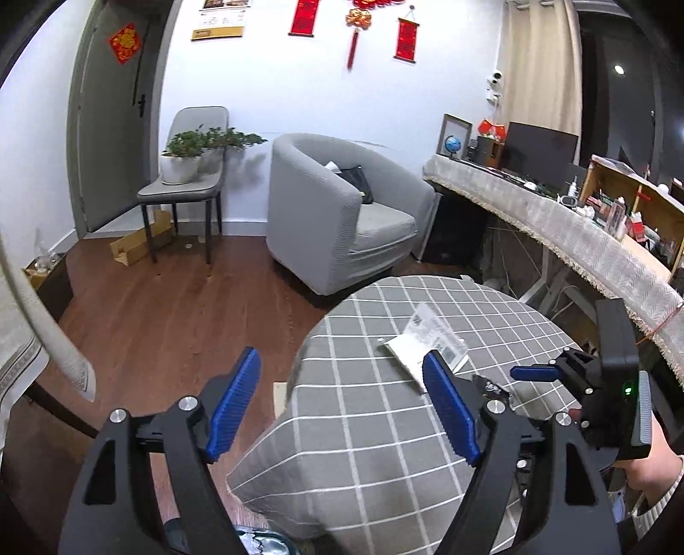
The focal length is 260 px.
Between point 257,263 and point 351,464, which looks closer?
point 351,464

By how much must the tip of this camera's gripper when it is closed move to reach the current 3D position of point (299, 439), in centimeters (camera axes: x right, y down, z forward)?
(-3.2, 8.8, 4.7)

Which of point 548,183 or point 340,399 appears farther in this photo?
point 548,183

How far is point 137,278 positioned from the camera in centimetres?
103.9

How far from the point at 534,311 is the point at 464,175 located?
43.54 inches

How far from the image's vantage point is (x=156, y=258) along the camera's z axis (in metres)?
1.143

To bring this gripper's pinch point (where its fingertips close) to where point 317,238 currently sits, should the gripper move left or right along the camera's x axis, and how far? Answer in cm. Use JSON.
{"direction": "left", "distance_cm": 8.2}

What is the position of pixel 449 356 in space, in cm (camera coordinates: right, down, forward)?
(10.6, 7.2, 23.3)

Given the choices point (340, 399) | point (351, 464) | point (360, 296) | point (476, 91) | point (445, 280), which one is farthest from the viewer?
point (476, 91)

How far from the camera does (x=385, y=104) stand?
1289 millimetres

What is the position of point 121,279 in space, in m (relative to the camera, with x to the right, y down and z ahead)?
(-1.123, -0.017, 1.006)

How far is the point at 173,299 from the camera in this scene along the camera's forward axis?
3.233 ft

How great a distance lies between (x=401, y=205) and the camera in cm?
128.6

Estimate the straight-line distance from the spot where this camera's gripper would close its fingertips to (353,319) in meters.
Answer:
0.179

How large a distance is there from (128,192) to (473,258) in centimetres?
295.5

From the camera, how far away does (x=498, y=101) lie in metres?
1.276

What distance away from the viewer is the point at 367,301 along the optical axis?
0.342 metres

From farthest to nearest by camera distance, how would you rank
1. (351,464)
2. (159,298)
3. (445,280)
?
(159,298) > (445,280) > (351,464)

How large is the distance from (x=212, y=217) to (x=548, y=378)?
1.675 m

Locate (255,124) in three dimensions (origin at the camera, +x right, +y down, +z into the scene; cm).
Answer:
(-47.1, -88.7, 122.5)

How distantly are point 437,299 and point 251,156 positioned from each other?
1.379 metres

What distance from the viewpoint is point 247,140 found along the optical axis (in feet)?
3.663

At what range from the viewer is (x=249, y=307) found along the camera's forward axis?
1.048 meters

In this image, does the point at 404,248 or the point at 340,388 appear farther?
the point at 404,248

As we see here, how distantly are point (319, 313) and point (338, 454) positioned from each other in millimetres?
929

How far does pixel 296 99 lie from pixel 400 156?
0.725m

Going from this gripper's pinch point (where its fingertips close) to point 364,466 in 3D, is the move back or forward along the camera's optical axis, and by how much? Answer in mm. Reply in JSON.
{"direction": "forward", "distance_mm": 34}
